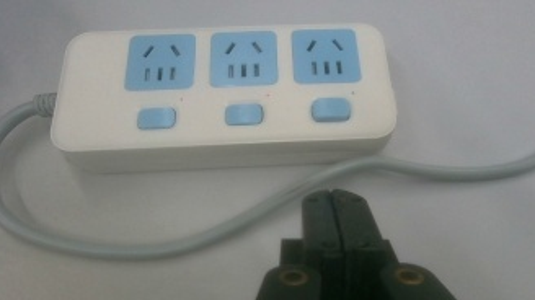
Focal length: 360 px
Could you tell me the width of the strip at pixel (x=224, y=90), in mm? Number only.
72
